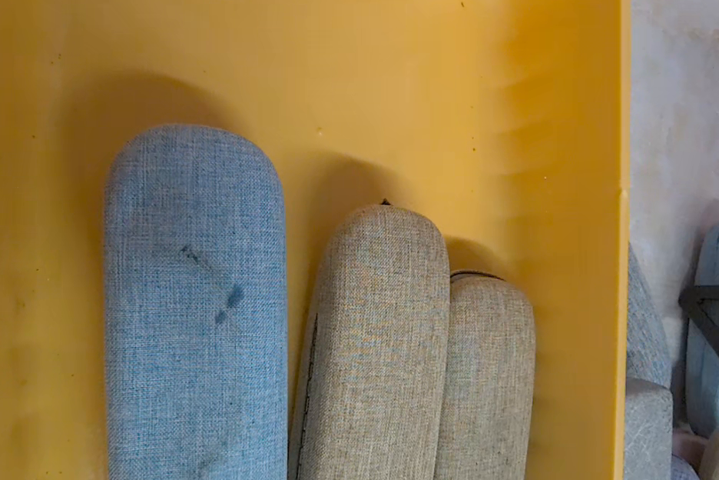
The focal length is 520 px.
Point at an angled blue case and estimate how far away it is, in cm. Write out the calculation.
Location: (195, 201)
Endpoints: (105, 373), (286, 371)
Size in the image = sqrt((286 - 105)^2 + (373 - 371)^2) = 181 px
True size: about 5.6 cm
Depth = focal length * true size / size in the image = 520 * 5.6 / 181 = 16.1 cm
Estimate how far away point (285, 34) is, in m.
0.216
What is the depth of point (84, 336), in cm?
18.0
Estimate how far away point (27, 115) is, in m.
0.168
